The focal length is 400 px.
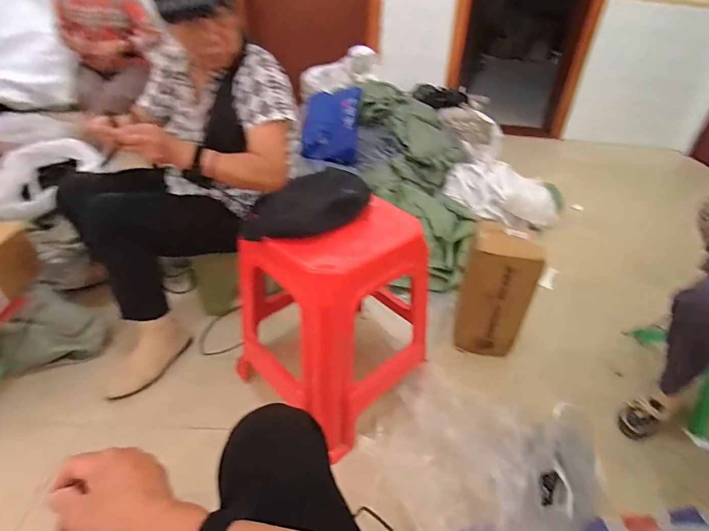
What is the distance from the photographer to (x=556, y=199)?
1.966 meters

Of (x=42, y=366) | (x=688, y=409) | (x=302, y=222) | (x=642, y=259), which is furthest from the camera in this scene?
(x=642, y=259)

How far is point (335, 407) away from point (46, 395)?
70.2 centimetres

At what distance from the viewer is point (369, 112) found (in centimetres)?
216.8

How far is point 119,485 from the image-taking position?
1.180 feet

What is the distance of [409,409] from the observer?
1.000 metres

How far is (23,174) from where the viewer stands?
56.33 inches

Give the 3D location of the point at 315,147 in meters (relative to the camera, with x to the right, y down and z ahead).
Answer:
(-0.164, -0.535, 1.846)

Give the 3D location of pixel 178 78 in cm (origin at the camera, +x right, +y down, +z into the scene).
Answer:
(-44.9, -48.9, 110.3)

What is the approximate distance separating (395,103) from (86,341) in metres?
1.806

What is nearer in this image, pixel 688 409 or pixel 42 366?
pixel 688 409

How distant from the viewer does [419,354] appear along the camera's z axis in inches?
38.89

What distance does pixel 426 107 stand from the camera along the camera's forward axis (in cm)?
221.0

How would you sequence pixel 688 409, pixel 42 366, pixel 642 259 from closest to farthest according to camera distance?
pixel 688 409, pixel 42 366, pixel 642 259

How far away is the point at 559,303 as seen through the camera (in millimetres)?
1543

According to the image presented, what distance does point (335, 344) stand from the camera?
0.781 m

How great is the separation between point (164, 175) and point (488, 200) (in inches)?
48.36

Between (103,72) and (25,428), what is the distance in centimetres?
206.4

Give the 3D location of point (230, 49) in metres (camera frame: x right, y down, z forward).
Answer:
(-0.271, -0.488, 0.939)

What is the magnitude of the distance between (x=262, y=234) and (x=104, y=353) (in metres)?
0.656

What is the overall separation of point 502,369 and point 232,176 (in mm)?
869

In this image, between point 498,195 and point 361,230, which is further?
point 498,195

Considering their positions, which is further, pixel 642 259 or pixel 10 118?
pixel 10 118
